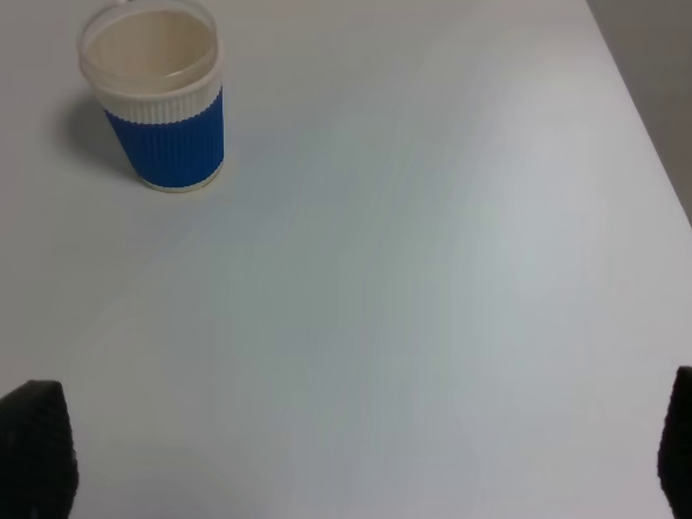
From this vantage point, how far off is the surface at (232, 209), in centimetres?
46.2
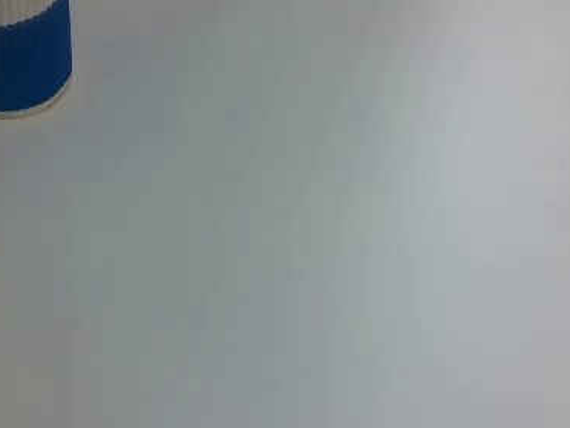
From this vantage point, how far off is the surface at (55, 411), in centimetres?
37.3
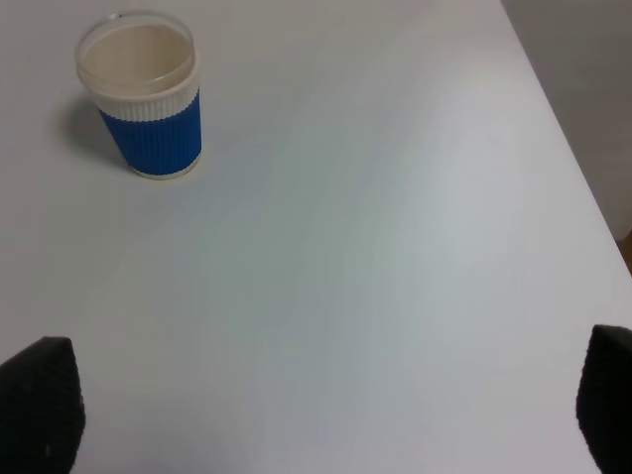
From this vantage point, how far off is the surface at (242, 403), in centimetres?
36.4
